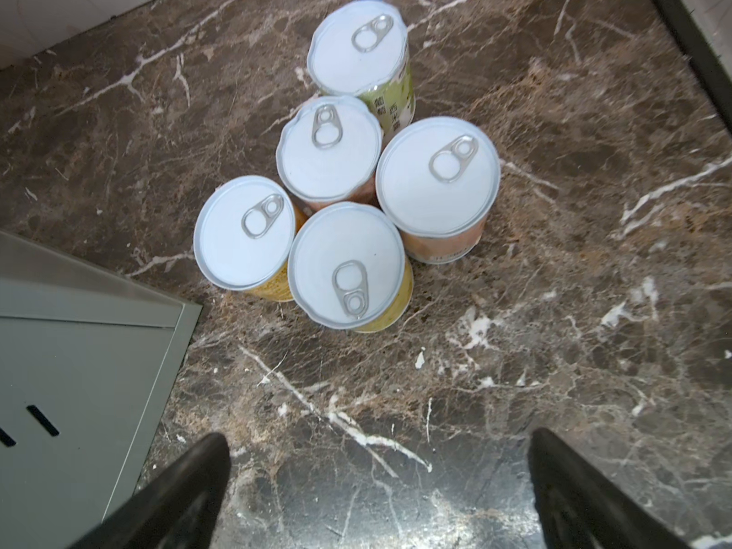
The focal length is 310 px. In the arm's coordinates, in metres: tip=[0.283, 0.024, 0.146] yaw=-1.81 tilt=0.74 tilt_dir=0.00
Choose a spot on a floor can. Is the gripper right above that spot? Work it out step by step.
Floor can: pixel (249, 222)
Going straight down, the gripper lands at: (414, 392)
Error right in the picture ≈ -0.105 m
Error up in the picture ≈ 0.109 m
Picture right, in the arm's axes = (cos(yaw), sin(yaw)) = (cos(-1.81), sin(-1.81)) = (-0.237, -0.972)
Picture up, in the arm's axes = (-sin(yaw), cos(yaw)) = (0.972, -0.237)
Move = error right × picture right + error up × picture up = -0.105 × (-0.237, -0.972) + 0.109 × (0.972, -0.237) = (0.131, 0.076) m
New position = tip + move = (0.283, 0.024) + (0.131, 0.076) = (0.414, 0.100) m
Length of the move = √(0.131² + 0.076²) = 0.151 m
Lined up (within 0.02 m)? 0.151 ≥ 0.02, so no
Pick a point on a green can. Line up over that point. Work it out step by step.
Green can: pixel (358, 52)
Going straight down, the gripper lands at: (414, 392)
Error right in the picture ≈ -0.027 m
Error up in the picture ≈ 0.223 m
Picture right, in the arm's axes = (cos(yaw), sin(yaw)) = (cos(-1.81), sin(-1.81)) = (-0.237, -0.972)
Picture up, in the arm's axes = (-sin(yaw), cos(yaw)) = (0.972, -0.237)
Move = error right × picture right + error up × picture up = -0.027 × (-0.237, -0.972) + 0.223 × (0.972, -0.237) = (0.223, -0.027) m
New position = tip + move = (0.283, 0.024) + (0.223, -0.027) = (0.506, -0.003) m
Length of the move = √(0.223² + (-0.027)²) = 0.225 m
Lined up before moving (within 0.02 m)? 0.225 ≥ 0.02, so no
